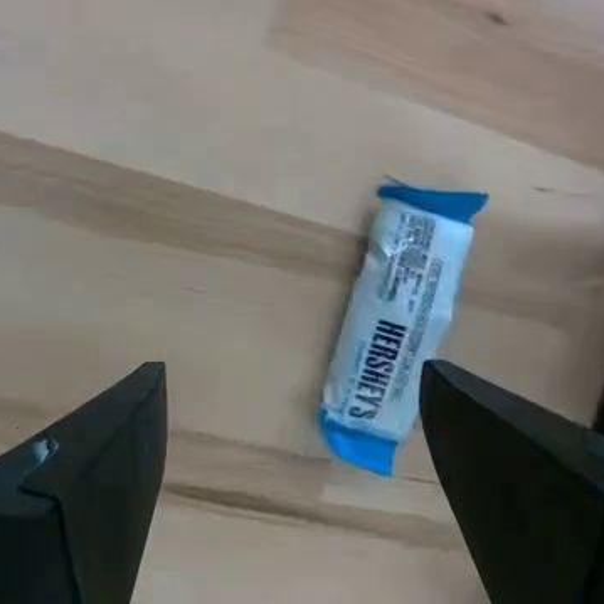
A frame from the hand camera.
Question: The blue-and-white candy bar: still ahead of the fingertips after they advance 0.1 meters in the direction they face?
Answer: No.

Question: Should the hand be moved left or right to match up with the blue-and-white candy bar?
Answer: right

